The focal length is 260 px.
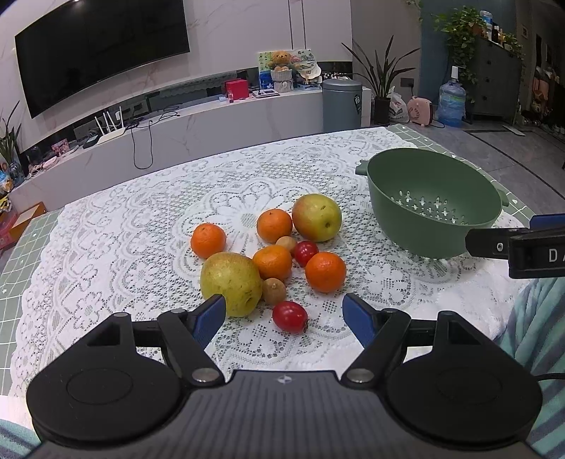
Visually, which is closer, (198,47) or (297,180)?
(297,180)

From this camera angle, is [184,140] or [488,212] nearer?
[488,212]

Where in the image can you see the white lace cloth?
[141,230]

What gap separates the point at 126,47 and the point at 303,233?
169.4cm

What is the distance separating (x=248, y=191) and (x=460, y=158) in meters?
0.516

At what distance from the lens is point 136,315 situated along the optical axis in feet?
0.902

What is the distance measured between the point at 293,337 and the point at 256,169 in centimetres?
36.4

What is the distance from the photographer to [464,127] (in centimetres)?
191.1

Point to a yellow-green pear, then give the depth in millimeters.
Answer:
(231,282), 238 millimeters

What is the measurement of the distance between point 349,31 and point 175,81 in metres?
1.342

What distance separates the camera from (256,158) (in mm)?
561

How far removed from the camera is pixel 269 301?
10.63 inches

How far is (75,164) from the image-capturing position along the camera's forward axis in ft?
4.142

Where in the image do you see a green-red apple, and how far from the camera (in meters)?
[316,217], 0.312 meters

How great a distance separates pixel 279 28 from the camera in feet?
4.598

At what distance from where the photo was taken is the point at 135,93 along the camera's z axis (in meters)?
1.370

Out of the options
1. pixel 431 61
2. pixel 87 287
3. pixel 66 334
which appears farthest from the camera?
pixel 431 61

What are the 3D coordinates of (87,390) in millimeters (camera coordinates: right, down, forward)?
(-49, 38, 43)

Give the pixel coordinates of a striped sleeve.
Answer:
(530, 317)

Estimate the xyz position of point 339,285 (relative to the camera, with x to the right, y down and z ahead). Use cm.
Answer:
(6.0, 5.2, 27.3)

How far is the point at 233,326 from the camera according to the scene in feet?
0.863
